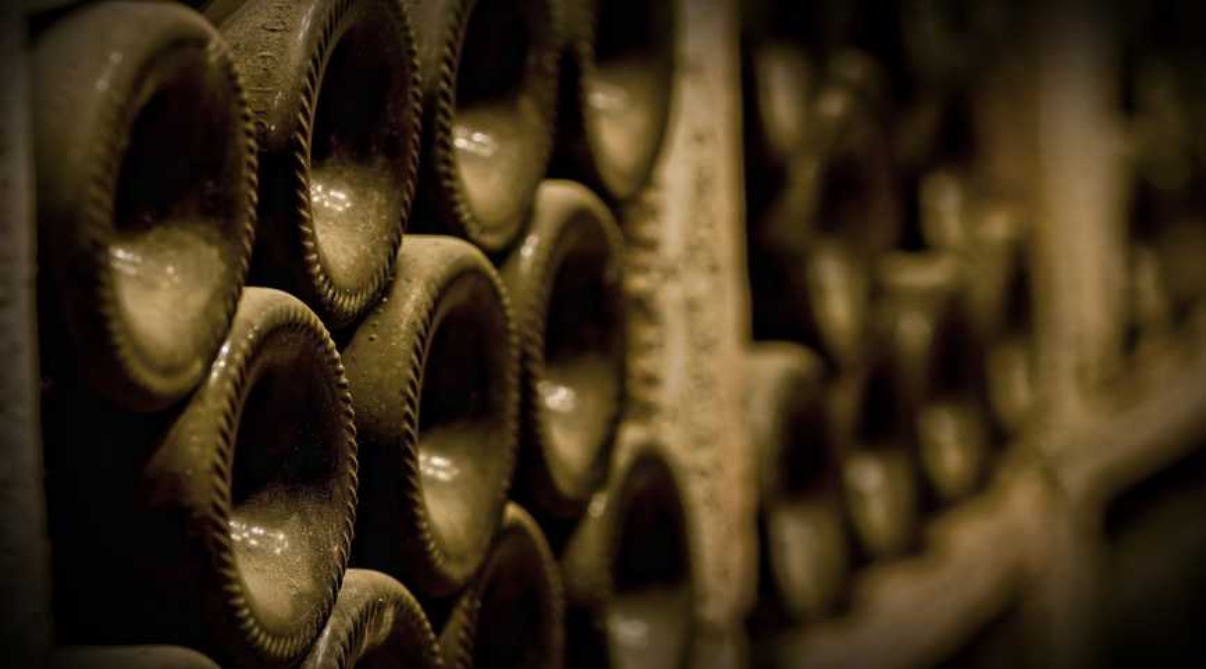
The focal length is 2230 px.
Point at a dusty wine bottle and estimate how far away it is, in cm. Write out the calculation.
Pixel: (436, 416)
Endpoints: (424, 594), (444, 238)
Size in pixels = sqrt((444 - 424)^2 + (594 - 238)^2) = 357 px
Real size: about 7.8 cm
Distance = focal length * real size / size in pixels = 2230 * 7.8 / 357 = 48.7 cm
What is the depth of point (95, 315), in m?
0.37
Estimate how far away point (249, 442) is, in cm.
42.9
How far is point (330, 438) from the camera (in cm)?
43.9
